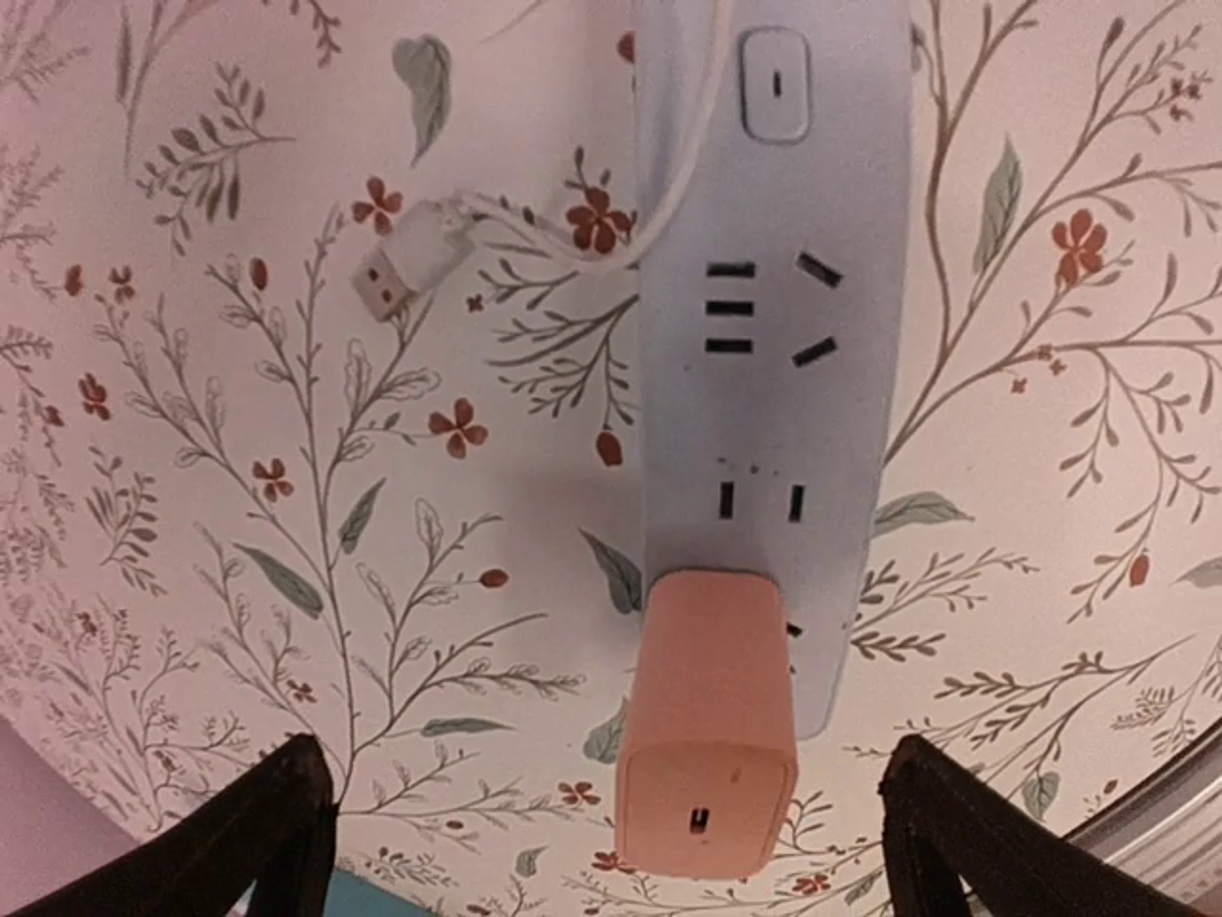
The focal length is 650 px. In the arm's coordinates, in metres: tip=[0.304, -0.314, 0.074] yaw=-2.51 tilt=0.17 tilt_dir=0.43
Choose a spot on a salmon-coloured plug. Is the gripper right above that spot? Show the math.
Salmon-coloured plug: at (707, 778)
Where the gripper would land: (607, 786)
Error right in the picture ≈ 0.016 m
Error up in the picture ≈ 0.006 m
Picture right, in the arm's axes = (cos(yaw), sin(yaw)) = (cos(-2.51), sin(-2.51)) = (-0.807, -0.590)
Picture up, in the arm's axes = (-sin(yaw), cos(yaw)) = (0.590, -0.807)
Move = error right × picture right + error up × picture up = 0.016 × (-0.807, -0.590) + 0.006 × (0.590, -0.807) = (-0.009, -0.014) m
New position = tip + move = (0.304, -0.314) + (-0.009, -0.014) = (0.295, -0.328) m
Length of the move = √((-0.009)² + (-0.014)²) = 0.017 m
Lined up (within 0.02 m)? 0.017 < 0.02, so yes
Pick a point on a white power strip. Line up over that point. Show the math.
White power strip: at (774, 276)
Where the gripper would land: (607, 786)
Error right in the picture ≈ 0.020 m
Error up in the picture ≈ 0.072 m
Picture right, in the arm's axes = (cos(yaw), sin(yaw)) = (cos(-2.51), sin(-2.51)) = (-0.807, -0.590)
Picture up, in the arm's axes = (-sin(yaw), cos(yaw)) = (0.590, -0.807)
Move = error right × picture right + error up × picture up = 0.020 × (-0.807, -0.590) + 0.072 × (0.590, -0.807) = (0.026, -0.070) m
New position = tip + move = (0.304, -0.314) + (0.026, -0.070) = (0.330, -0.384) m
Length of the move = √(0.026² + (-0.070)²) = 0.075 m
Lined up before moving (within 0.02 m)? 0.075 ≥ 0.02, so no
